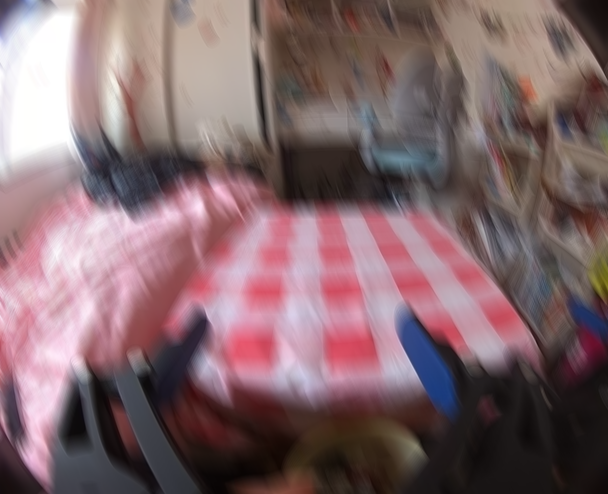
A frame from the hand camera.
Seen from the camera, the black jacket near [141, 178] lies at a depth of 72.7 centimetres.
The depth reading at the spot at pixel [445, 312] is 26.6 centimetres.
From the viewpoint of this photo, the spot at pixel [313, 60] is 134.4 centimetres away.
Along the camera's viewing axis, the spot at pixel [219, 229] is 50.6 centimetres out.
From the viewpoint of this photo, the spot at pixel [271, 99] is 104.2 centimetres away.
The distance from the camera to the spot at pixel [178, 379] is 7.1 centimetres.
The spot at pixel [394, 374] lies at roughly 19.9 centimetres from the camera.
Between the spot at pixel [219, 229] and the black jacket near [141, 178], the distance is 54.4 centimetres.
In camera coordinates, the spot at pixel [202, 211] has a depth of 54.0 centimetres.
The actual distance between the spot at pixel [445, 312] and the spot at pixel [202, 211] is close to 54.9 centimetres.
